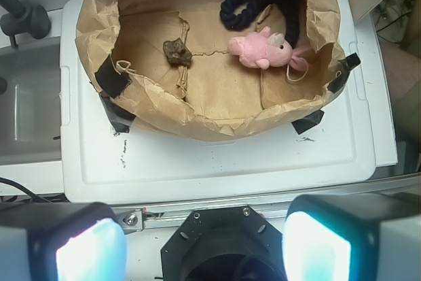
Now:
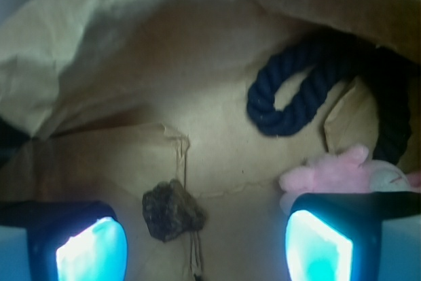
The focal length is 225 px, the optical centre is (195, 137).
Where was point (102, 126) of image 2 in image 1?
[147, 13]
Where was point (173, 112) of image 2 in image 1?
[183, 12]
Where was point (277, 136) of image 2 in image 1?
[233, 29]
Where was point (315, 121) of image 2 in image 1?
[253, 24]
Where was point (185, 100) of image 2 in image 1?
[190, 7]
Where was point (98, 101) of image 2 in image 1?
[148, 0]
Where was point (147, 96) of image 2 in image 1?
[172, 3]
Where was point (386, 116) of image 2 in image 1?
[288, 25]
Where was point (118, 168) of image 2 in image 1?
[151, 35]
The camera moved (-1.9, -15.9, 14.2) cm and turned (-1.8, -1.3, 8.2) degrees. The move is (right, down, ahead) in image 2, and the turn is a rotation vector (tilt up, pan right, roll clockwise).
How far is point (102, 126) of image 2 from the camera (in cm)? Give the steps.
Same point in image 1: (147, 13)
Lens distortion: small
Corrected for the turn = (147, 13) rotated by (1.8, 1.3, -8.2) degrees = (134, 12)
Parallax in y = 12 - 126 = -114 px
Pixels from centre = 12 - 137 = -125 px
Depth = (focal length * move down - pixels from centre * move ahead) / parallax = (225 * (-15.9) - (-125) * 14.2) / (-114) = (-3577.5 - (-1775)) / (-114) = -1802.5 / (-114) = 15.8 cm
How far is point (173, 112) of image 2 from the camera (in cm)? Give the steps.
Same point in image 1: (183, 12)
Lens distortion: small
Corrected for the turn = (183, 12) rotated by (1.8, 1.3, -8.2) degrees = (169, 6)
Parallax in y = 6 - 112 = -106 px
Pixels from centre = 6 - 137 = -131 px
Depth = (focal length * move down - pixels from centre * move ahead) / parallax = (225 * (-15.9) - (-131) * 14.2) / (-106) = (-3577.5 - (-1860.2)) / (-106) = -1717.3 / (-106) = 16.2 cm
